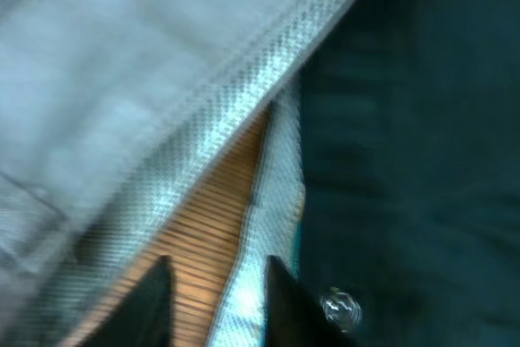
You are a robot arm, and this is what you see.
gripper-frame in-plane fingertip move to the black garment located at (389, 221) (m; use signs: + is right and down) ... [0.069, 0.022]
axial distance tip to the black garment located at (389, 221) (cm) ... 5.0
